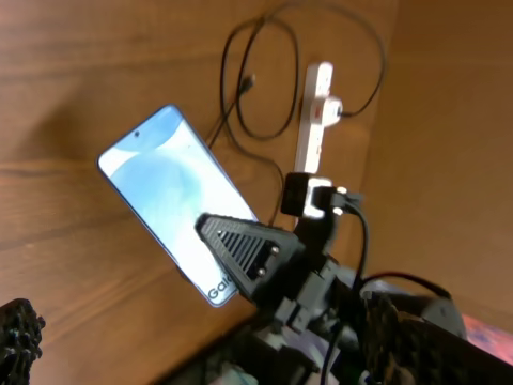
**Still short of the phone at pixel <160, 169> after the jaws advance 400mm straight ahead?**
no

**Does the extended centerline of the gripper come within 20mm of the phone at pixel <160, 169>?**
no

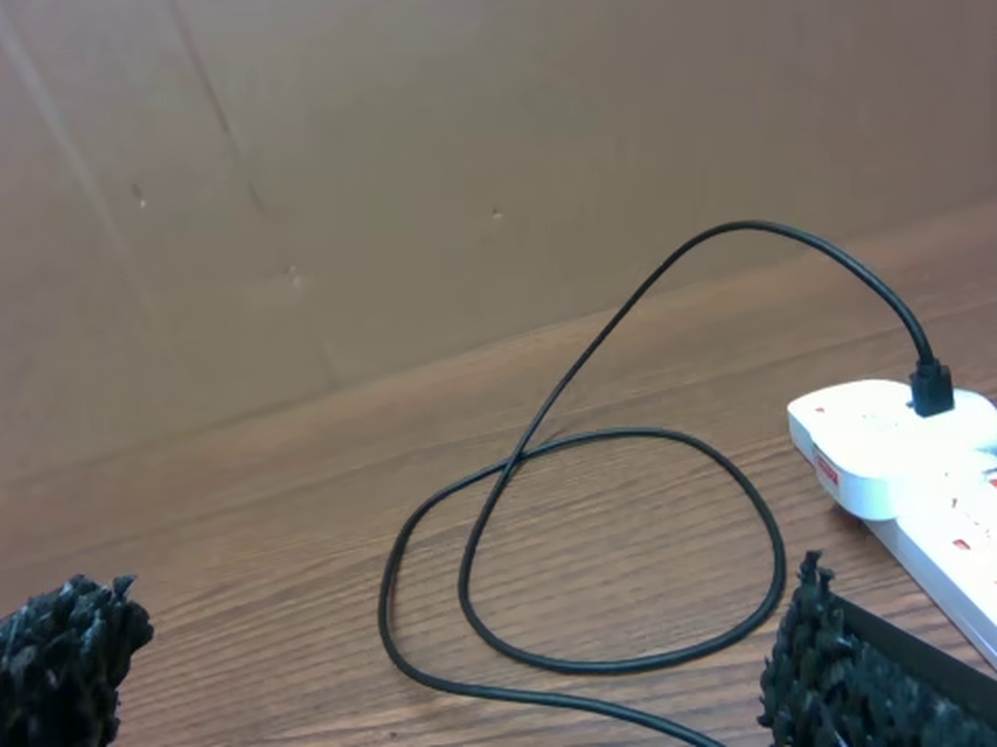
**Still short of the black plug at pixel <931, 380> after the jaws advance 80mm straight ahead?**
yes

